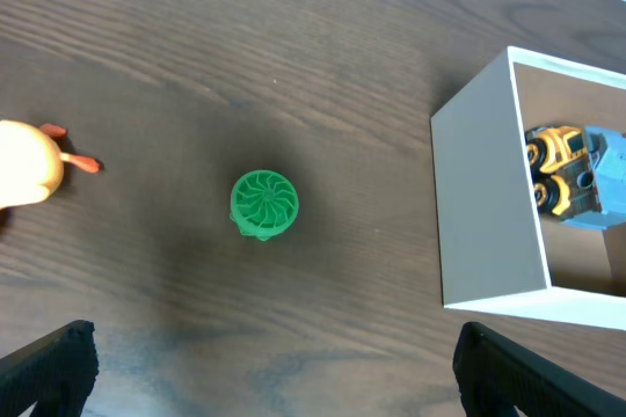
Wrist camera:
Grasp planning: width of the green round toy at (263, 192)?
0.050 m
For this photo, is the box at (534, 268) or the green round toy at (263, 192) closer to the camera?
The box
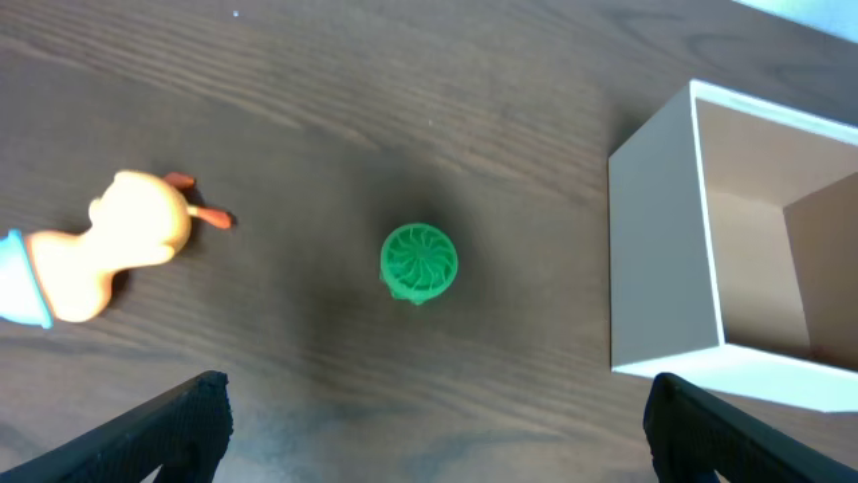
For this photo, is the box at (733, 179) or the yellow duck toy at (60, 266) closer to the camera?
The yellow duck toy
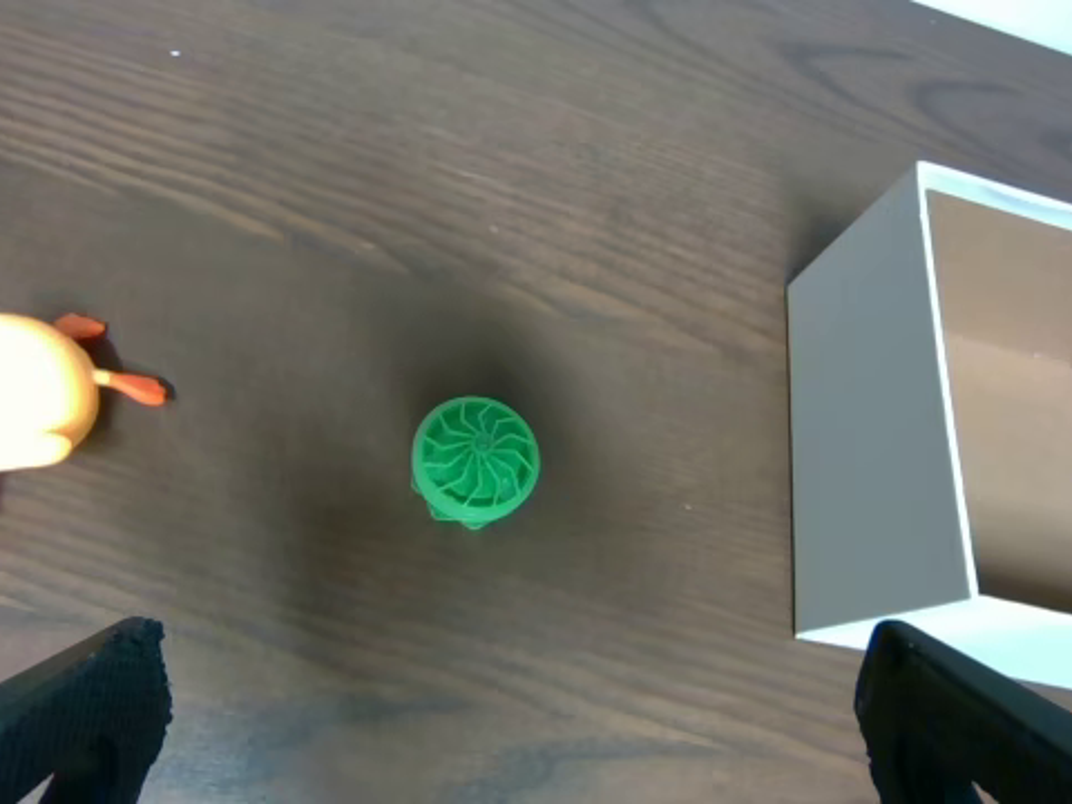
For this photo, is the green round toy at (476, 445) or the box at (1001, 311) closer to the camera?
The green round toy
